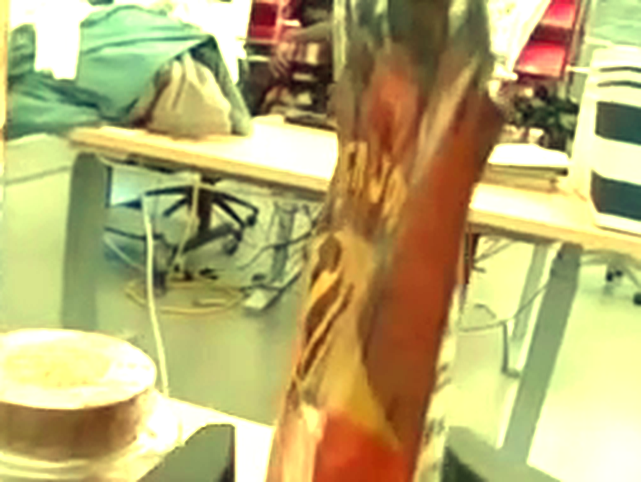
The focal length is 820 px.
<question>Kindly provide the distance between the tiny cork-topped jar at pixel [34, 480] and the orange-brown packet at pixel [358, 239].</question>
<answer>0.06 m</answer>
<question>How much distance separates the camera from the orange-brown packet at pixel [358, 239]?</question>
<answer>0.07 m</answer>
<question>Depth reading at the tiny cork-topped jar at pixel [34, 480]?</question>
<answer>0.11 m</answer>
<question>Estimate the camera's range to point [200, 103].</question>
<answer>1.77 m</answer>
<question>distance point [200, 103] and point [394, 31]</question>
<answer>1.74 m</answer>
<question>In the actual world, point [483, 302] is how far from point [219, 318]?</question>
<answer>1.27 m</answer>
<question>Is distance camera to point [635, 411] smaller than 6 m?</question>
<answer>yes</answer>
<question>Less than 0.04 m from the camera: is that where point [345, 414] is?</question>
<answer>no</answer>
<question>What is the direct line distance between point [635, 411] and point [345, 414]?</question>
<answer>3.07 m</answer>
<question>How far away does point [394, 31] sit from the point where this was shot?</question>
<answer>0.07 m</answer>
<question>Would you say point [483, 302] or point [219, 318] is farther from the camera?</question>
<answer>point [483, 302]</answer>
